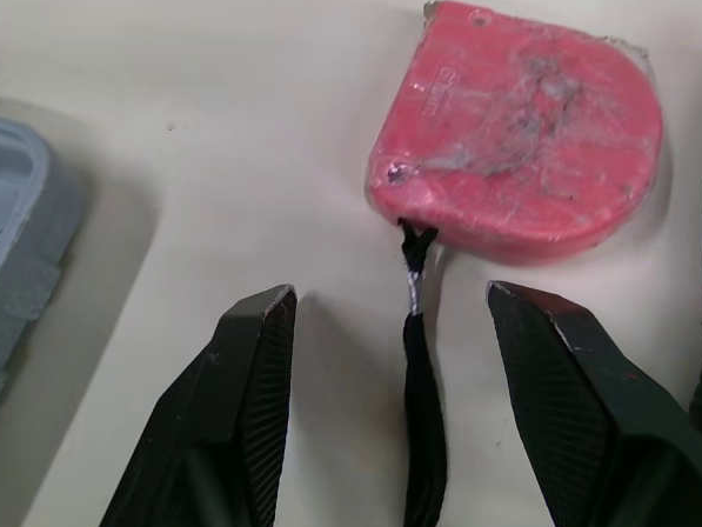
- The surface at (162, 411) and the surface at (128, 228): which of them is farther from the lens?
- The surface at (128, 228)
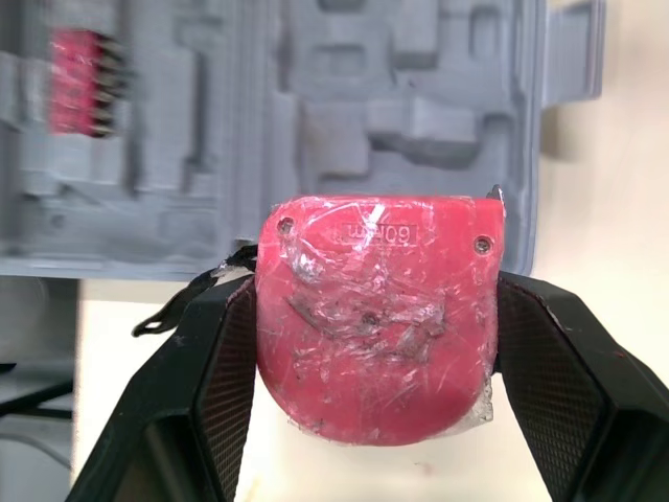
- The tape measure near (376, 298) and the surface at (146, 162): which of them is farther from the lens?
- The surface at (146, 162)
